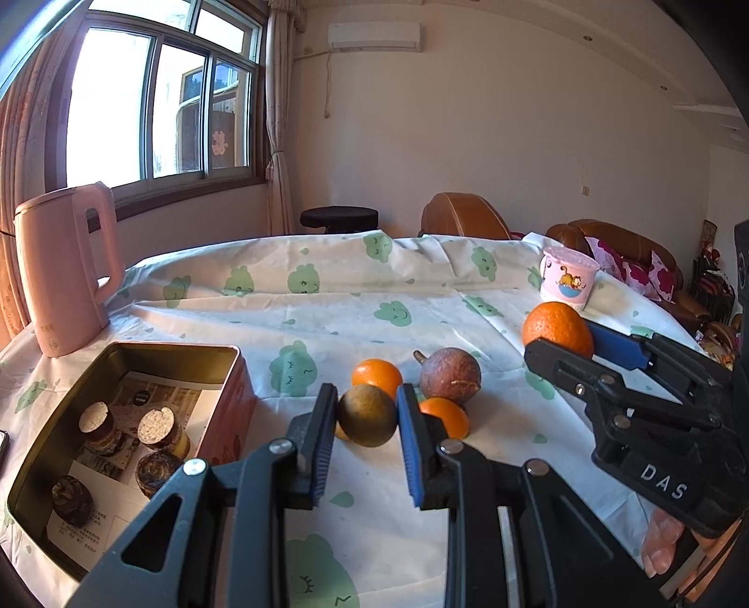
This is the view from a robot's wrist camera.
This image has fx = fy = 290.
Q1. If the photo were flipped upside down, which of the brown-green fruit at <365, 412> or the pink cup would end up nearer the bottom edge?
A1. The pink cup

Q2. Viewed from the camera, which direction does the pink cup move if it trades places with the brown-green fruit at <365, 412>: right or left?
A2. Left

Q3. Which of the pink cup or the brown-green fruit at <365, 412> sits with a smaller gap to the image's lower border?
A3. The brown-green fruit

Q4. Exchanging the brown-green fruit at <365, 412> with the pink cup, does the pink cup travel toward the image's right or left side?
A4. Left

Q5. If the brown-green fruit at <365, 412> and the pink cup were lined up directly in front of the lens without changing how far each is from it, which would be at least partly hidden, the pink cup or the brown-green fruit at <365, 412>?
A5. The pink cup

